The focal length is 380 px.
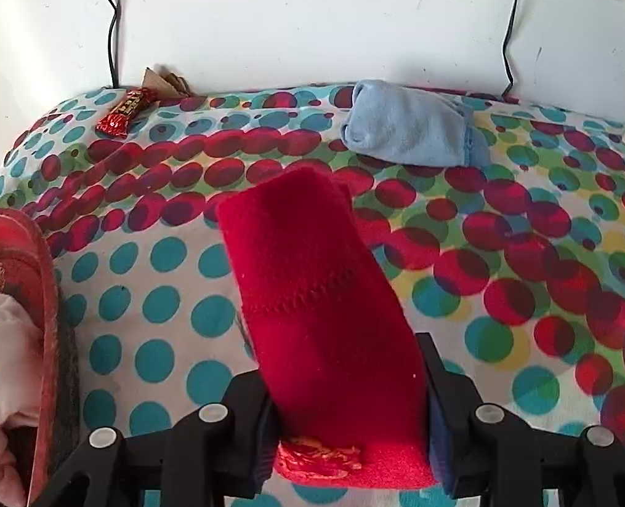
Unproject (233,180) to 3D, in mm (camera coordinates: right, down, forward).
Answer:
(-55, -49, 251)

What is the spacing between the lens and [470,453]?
0.216 ft

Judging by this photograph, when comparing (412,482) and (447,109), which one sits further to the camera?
(447,109)

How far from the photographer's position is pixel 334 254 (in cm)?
8.4

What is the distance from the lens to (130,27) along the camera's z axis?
0.286m

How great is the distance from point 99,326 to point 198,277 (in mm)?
70

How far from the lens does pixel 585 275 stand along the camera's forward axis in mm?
170

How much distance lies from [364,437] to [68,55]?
0.459 m

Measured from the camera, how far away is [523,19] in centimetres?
21.2

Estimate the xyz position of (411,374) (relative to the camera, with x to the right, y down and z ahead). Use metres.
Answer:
(0.024, 0.030, 0.086)

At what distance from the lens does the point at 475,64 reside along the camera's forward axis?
25.7 cm

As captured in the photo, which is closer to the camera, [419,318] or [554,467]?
[554,467]

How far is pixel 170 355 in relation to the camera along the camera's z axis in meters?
0.181

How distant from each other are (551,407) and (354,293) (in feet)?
0.414

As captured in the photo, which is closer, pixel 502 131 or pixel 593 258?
pixel 593 258

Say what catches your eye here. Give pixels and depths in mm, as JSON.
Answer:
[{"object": "light blue sock", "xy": [412, 123], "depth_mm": 218}, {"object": "folded red sock", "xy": [320, 302], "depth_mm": 83}, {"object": "red tray", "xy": [40, 259], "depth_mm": 182}, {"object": "red candy wrapper", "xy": [126, 112], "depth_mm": 309}]

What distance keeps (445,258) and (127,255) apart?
19.3 cm

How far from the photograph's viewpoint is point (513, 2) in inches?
8.00
